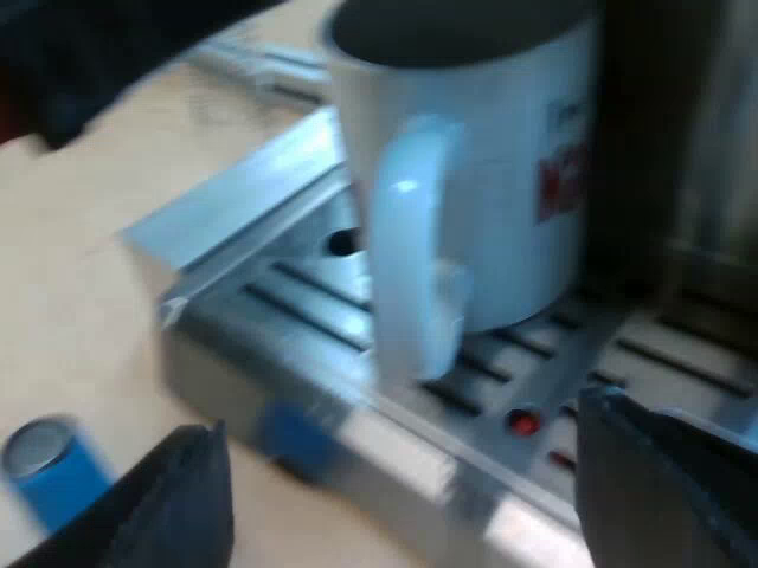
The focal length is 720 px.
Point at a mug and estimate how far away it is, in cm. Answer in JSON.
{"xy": [464, 99], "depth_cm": 18.7}
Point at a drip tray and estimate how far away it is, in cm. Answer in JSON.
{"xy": [462, 460], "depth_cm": 20.7}
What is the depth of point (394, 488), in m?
0.216
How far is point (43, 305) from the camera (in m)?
0.391
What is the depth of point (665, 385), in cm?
21.6
